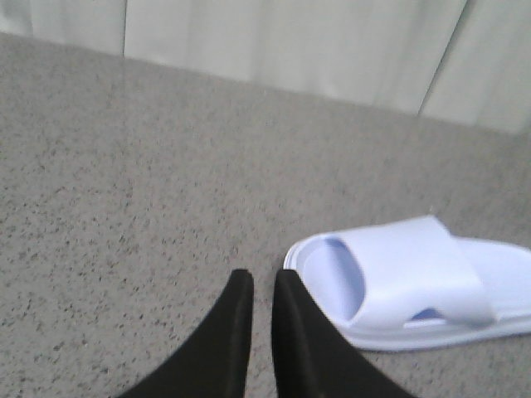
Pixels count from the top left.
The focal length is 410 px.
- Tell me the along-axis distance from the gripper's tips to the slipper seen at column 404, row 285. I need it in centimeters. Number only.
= 12.9
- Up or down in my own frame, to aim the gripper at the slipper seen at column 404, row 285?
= down
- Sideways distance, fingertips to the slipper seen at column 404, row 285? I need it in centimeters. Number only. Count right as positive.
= 9.2
